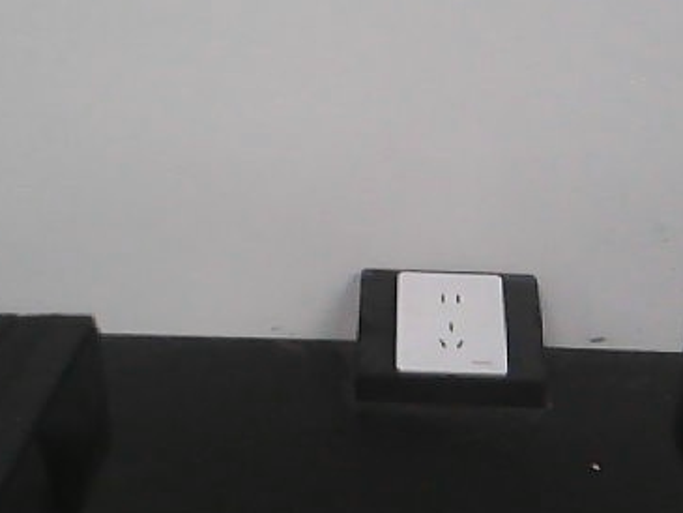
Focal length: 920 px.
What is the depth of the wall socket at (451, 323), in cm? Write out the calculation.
Physical size ≈ 8.7 cm
Edge pixels: (397, 323), (506, 323)
Apparent size = 506 - 397 = 109 px
Depth = focal length * physical size / apparent size = 920 * 8.7 / 109 = 73.4 cm
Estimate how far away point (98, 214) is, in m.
0.771
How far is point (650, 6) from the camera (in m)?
0.716
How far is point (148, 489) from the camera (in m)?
0.619
